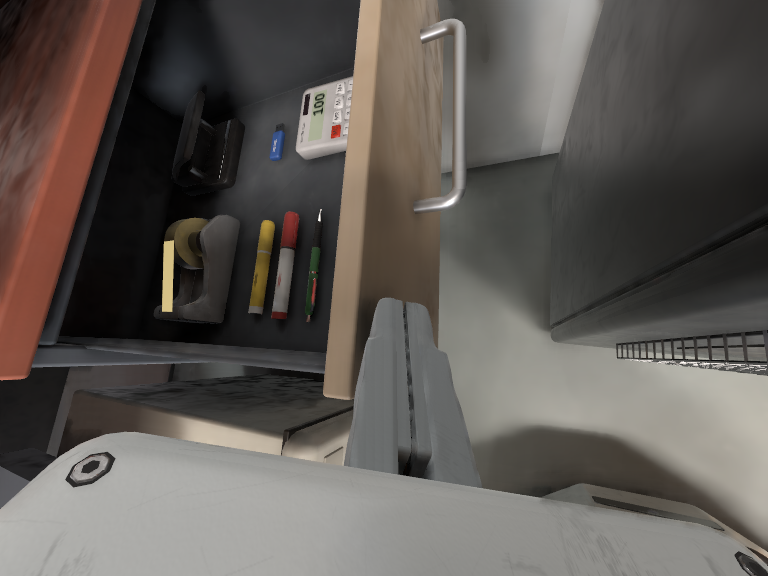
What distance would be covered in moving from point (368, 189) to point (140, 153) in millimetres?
526

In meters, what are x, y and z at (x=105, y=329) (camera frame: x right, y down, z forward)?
(-0.401, 0.060, 0.406)

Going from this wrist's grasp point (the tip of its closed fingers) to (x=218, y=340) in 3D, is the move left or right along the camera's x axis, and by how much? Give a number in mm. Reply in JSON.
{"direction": "left", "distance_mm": 228}

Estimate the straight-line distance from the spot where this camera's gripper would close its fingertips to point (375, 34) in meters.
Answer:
0.14

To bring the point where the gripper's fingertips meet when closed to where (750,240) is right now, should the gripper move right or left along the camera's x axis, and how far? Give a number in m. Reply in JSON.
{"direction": "right", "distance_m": 0.138}

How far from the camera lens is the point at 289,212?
0.35m

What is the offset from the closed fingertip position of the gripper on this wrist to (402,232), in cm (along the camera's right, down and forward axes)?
(0.5, -4.3, 3.4)

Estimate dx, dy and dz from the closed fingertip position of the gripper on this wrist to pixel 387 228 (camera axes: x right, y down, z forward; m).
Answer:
(-0.005, -0.040, 0.010)

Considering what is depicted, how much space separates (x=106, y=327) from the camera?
1.336ft

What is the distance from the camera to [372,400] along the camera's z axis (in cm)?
7.0

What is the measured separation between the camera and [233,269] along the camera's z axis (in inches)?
15.56

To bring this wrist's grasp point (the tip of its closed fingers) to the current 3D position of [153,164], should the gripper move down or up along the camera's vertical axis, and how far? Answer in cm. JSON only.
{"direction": "up", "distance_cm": 21.2}

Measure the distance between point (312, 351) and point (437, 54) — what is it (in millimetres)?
358

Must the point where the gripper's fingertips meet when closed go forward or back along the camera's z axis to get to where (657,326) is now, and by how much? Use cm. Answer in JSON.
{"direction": "forward", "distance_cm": 6.3}

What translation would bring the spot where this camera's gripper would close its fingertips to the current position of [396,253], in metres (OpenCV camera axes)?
(0.000, -0.028, 0.023)

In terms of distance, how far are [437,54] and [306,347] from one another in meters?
0.36

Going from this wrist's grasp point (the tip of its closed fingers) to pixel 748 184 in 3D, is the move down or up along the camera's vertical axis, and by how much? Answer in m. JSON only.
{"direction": "up", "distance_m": 0.048}

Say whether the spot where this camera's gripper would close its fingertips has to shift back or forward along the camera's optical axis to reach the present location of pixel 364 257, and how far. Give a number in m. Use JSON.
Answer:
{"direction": "back", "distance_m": 0.018}

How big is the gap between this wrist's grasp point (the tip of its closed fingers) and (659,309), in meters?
0.17

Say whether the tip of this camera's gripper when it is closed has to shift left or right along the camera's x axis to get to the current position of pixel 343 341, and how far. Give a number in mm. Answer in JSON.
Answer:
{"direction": "left", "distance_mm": 24}
